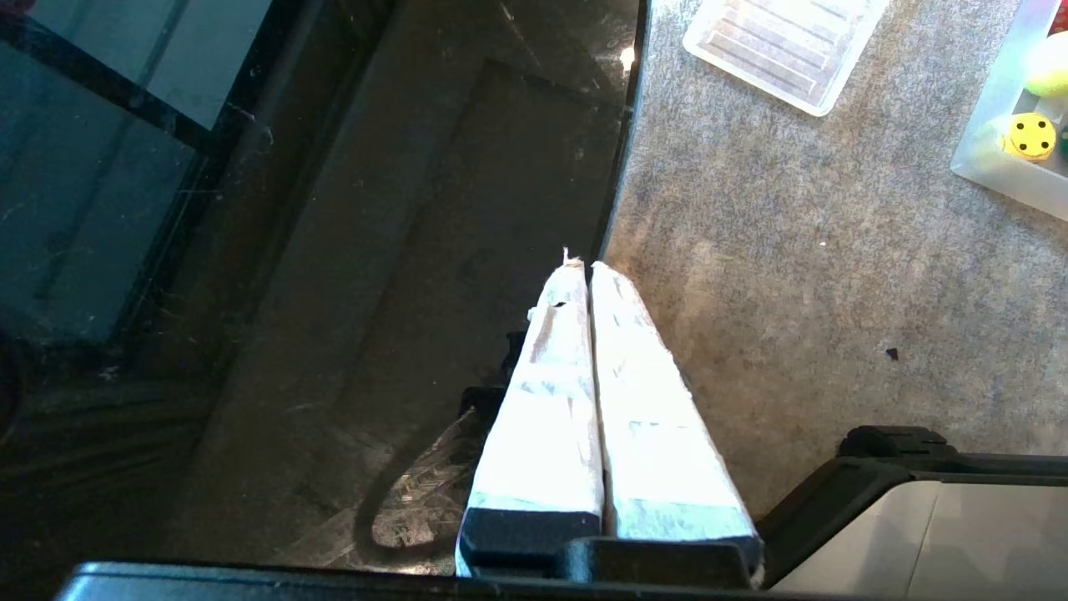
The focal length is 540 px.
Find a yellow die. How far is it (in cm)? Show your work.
Pixel: (1029, 140)
Edges: (1023, 157), (1040, 113)
Span in the image = sqrt((1040 - 1023)**2 + (157 - 113)**2) = 47 px
Actual span ~ 4.9 cm
Depth = focal length * actual span / span in the image = 540 * 4.9 / 47 = 56.3 cm
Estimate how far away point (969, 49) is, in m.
0.617
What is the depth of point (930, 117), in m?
0.612
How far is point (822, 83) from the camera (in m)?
0.617
